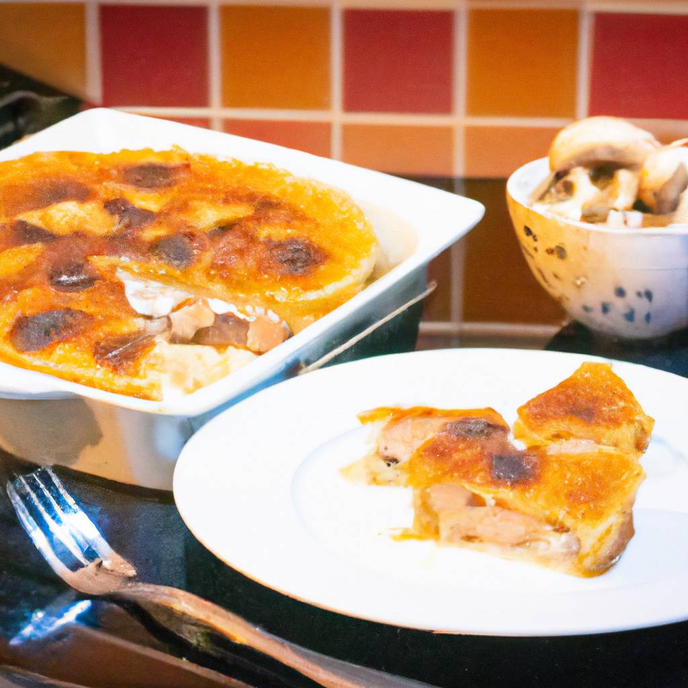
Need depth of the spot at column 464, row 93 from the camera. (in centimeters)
115.1 cm
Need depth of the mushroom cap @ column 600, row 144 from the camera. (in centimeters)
82.8 cm
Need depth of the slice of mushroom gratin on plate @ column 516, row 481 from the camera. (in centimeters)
66.3 cm
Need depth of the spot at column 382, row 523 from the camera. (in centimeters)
68.1 cm
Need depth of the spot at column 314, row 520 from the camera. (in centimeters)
68.1 cm
